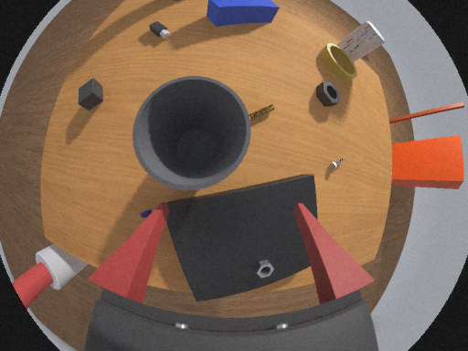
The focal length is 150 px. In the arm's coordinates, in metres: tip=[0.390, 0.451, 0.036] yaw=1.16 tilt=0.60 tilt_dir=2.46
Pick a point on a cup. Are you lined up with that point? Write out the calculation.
Cup: pixel (191, 132)
Spot straight below the gripper: (222, 197)
Offset right in the picture ≈ -0.033 m
Offset up in the picture ≈ 0.069 m
Picture right, in the arm's axes = (cos(yaw), sin(yaw)) = (cos(1.16), sin(1.16)) = (0.399, 0.917)
Picture up, in the arm's axes = (-sin(yaw), cos(yaw)) = (-0.917, 0.399)
Move = offset right × picture right + offset up × picture up = -0.033 × (0.399, 0.917) + 0.069 × (-0.917, 0.399) = (-0.076, -0.003) m
New position = tip + move = (0.390, 0.451) + (-0.076, -0.003) = (0.314, 0.448) m
Distance to move = √((-0.076)² + (-0.003)²) = 0.076 m
Lined up (within 0.02 m)? 0.076 ≥ 0.02, so no
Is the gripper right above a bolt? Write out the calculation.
Bolt: pixel (261, 111)
Spot straight below the gripper: (222, 197)
Offset right in the picture ≈ 0.049 m
Offset up in the picture ≈ 0.100 m
Picture right, in the arm's axes = (cos(yaw), sin(yaw)) = (cos(1.16), sin(1.16)) = (0.399, 0.917)
Picture up, in the arm's axes = (-sin(yaw), cos(yaw)) = (-0.917, 0.399)
Move = offset right × picture right + offset up × picture up = 0.049 × (0.399, 0.917) + 0.100 × (-0.917, 0.399) = (-0.072, 0.085) m
New position = tip + move = (0.390, 0.451) + (-0.072, 0.085) = (0.318, 0.536) m
Distance to move = √((-0.072)² + 0.085²) = 0.111 m
Lined up (within 0.02 m)? 0.111 ≥ 0.02, so no
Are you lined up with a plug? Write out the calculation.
Plug: pixel (159, 29)
Spot straight below the gripper: (222, 197)
Offset right in the picture ≈ -0.106 m
Offset up in the picture ≈ 0.248 m
Picture right, in the arm's axes = (cos(yaw), sin(yaw)) = (cos(1.16), sin(1.16)) = (0.399, 0.917)
Picture up, in the arm's axes = (-sin(yaw), cos(yaw)) = (-0.917, 0.399)
Move = offset right × picture right + offset up × picture up = -0.106 × (0.399, 0.917) + 0.248 × (-0.917, 0.399) = (-0.270, 0.002) m
New position = tip + move = (0.390, 0.451) + (-0.270, 0.002) = (0.120, 0.453) m
Distance to move = √((-0.270)² + 0.002²) = 0.270 m
Lined up (within 0.02 m)? 0.270 ≥ 0.02, so no
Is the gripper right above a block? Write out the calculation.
Block: pixel (90, 94)
Spot straight below the gripper: (222, 197)
Offset right in the picture ≈ -0.175 m
Offset up in the picture ≈ 0.123 m
Picture right, in the arm's axes = (cos(yaw), sin(yaw)) = (cos(1.16), sin(1.16)) = (0.399, 0.917)
Picture up, in the arm's axes = (-sin(yaw), cos(yaw)) = (-0.917, 0.399)
Move = offset right × picture right + offset up × picture up = -0.175 × (0.399, 0.917) + 0.123 × (-0.917, 0.399) = (-0.183, -0.111) m
New position = tip + move = (0.390, 0.451) + (-0.183, -0.111) = (0.207, 0.340) m
Distance to move = √((-0.183)² + (-0.111)²) = 0.214 m
Lined up (within 0.02 m)? 0.214 ≥ 0.02, so no
